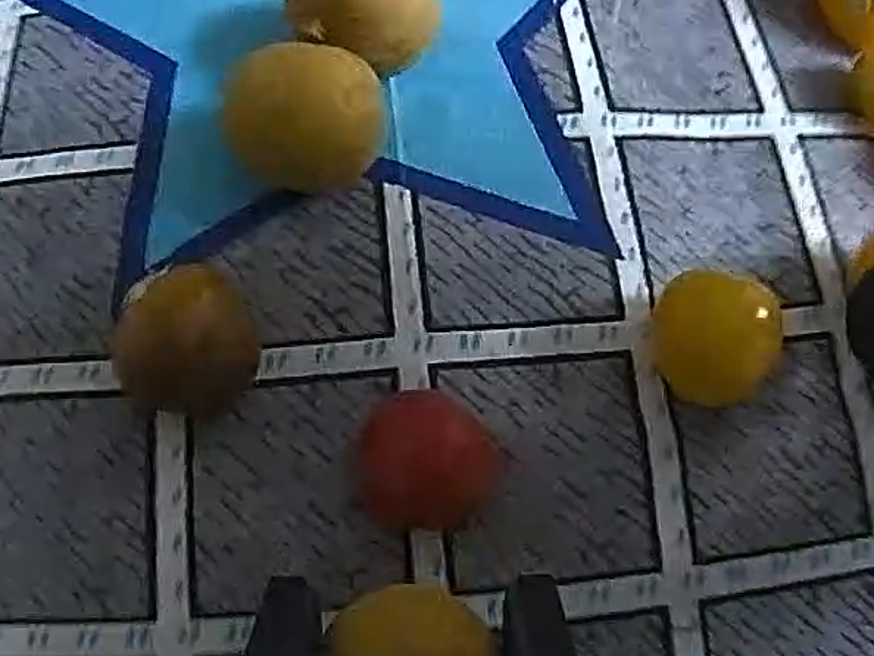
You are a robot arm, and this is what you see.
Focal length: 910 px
If a box is put right beside the brown fruit at <186, 330> on its left-hand side in the picture, is it horizontally closer to the red cherry tomato at <423, 456> than the brown fruit at <186, 330> is? no
Moving leftward in the image from the brown fruit at <186, 330>, is the gripper heading away from or toward the red cherry tomato at <423, 456>? away from
